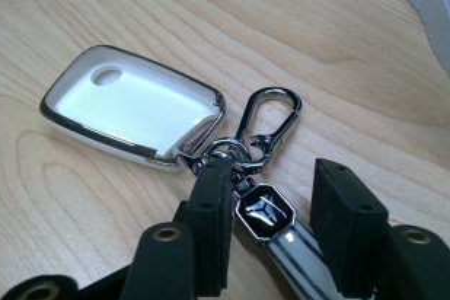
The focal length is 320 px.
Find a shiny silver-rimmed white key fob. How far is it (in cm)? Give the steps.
Location: (131, 109)
Edges: (60, 77), (208, 139)
Span in pixels = √((208 − 60)² + (139 − 77)²) = 160 px
Real span ≈ 6.5 cm
Depth = focal length × real span ÷ span in pixels = 320 × 6.5 ÷ 160 = 13.0 cm
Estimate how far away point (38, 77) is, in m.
0.15
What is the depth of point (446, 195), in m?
0.11
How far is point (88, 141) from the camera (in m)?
0.12
